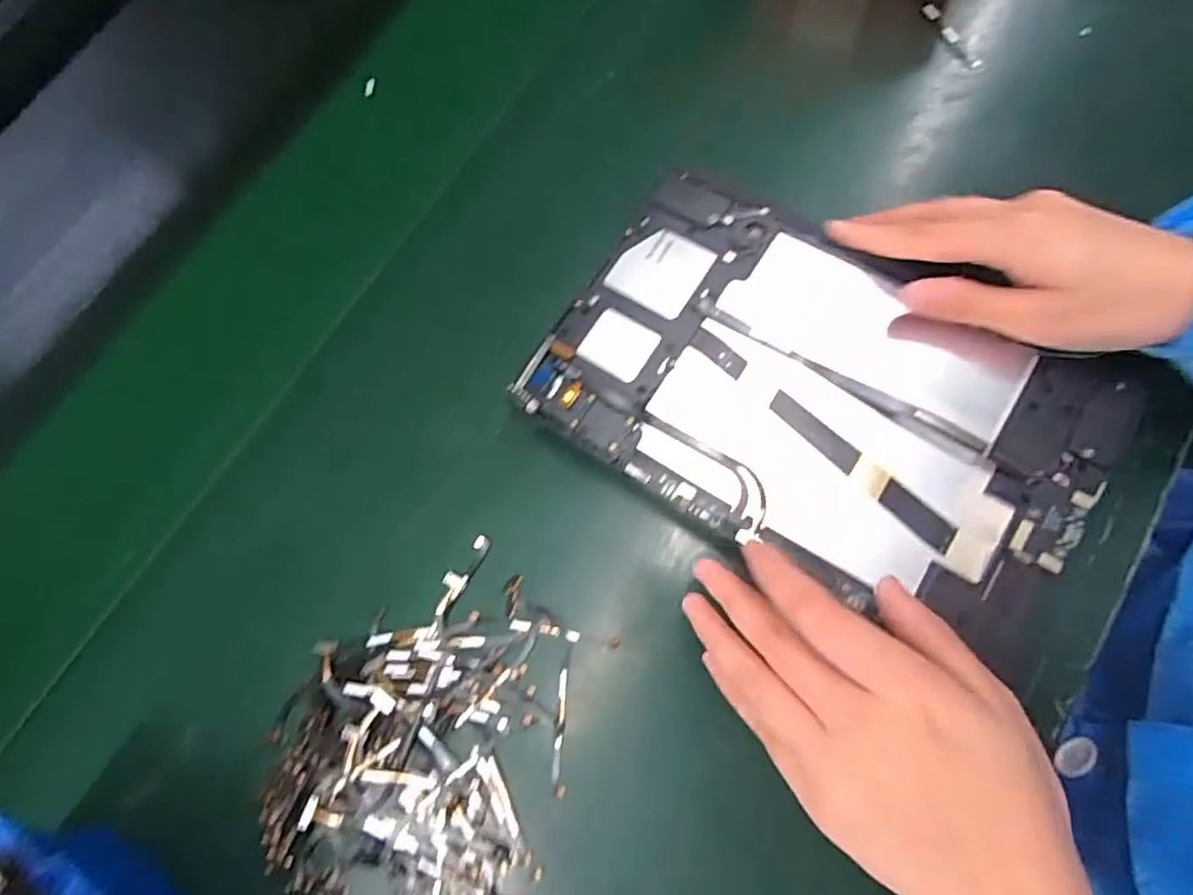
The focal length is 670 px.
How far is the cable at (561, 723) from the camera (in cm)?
30.0
